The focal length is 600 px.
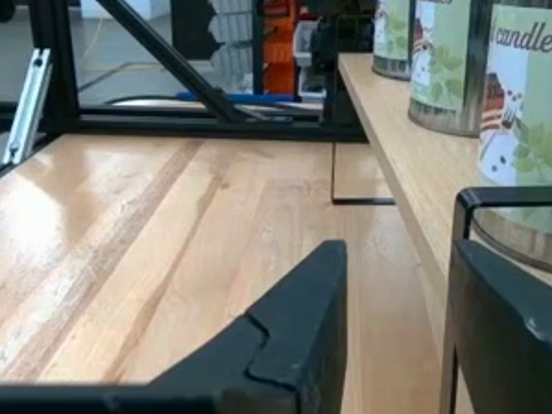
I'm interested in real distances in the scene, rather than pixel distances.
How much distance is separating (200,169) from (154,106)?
211 millimetres

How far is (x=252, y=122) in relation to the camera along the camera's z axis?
0.773m

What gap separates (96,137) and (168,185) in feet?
0.658

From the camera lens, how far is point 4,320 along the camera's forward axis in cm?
41.9

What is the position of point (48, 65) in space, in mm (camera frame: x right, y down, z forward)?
(-271, -171, 739)

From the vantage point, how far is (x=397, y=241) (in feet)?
1.667

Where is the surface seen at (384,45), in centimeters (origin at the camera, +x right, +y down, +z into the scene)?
(8.2, -12.1, 43.5)

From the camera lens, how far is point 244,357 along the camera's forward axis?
0.066m

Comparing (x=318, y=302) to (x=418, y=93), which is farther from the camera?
(x=418, y=93)

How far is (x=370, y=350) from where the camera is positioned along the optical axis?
377mm

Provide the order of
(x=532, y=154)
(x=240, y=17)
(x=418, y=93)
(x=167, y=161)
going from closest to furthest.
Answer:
(x=532, y=154) → (x=418, y=93) → (x=167, y=161) → (x=240, y=17)

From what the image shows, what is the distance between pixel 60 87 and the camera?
0.759 metres

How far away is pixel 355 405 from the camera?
1.096 feet

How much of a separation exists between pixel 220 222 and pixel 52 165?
250 millimetres

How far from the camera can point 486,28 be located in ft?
0.908

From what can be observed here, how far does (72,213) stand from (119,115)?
283mm

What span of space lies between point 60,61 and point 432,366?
0.596m

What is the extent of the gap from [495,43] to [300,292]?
0.133 m

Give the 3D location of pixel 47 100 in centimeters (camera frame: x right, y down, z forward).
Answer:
(-27.8, -13.2, 75.6)

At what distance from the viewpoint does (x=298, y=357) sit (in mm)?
65

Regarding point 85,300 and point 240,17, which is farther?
point 240,17

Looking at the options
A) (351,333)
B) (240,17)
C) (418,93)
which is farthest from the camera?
(240,17)

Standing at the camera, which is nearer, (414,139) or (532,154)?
(532,154)
